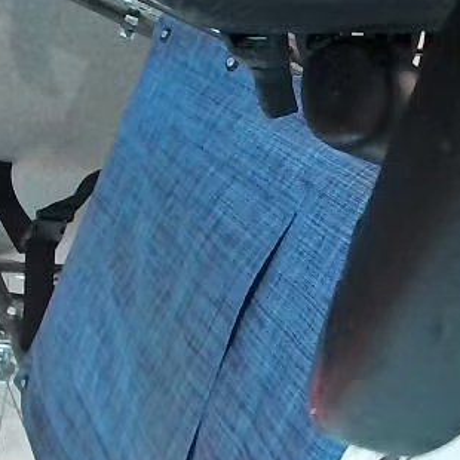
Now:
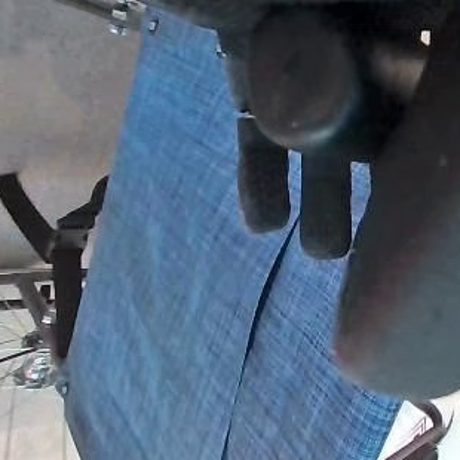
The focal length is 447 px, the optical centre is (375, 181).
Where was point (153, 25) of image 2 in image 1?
[165, 34]
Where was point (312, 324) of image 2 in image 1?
[294, 324]
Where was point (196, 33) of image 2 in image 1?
[208, 46]
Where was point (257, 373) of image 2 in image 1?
[235, 368]
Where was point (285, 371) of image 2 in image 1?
[263, 367]
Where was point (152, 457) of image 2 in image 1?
[113, 452]
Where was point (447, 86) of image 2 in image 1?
on the gripper
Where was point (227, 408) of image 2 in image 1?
[200, 403]
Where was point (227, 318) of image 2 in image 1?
[211, 315]
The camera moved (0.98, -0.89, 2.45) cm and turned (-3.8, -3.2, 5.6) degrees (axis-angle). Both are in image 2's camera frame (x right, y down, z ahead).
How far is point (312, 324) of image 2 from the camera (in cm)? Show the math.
In image 1: (294, 324)
Lens distortion: small
Without the rotation = (294, 324) rotated by (3.8, 3.2, -5.6) degrees = (333, 297)
Disparity in y = 297 − 324 = -27 px
Pixels from centre = 297 − 181 = 116 px
Depth = (focal length × move down − pixels from centre × move ahead) / disparity = (447 × (-0.89) − 116 × 2.45) / (-27) = (-397.83 − 284.2) / (-27) = -682.03 / (-27) = 25.3 cm
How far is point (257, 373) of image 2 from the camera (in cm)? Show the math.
In image 1: (235, 368)
Lens distortion: small
Without the rotation = (235, 368) rotated by (3.8, 3.2, -5.6) degrees = (282, 343)
Disparity in y = 343 − 373 = -30 px
Pixels from centre = 343 − 181 = 162 px
Depth = (focal length × move down − pixels from centre × move ahead) / disparity = (447 × (-0.89) − 162 × 2.45) / (-30) = (-397.83 − 396.9) / (-30) = -794.73 / (-30) = 26.5 cm
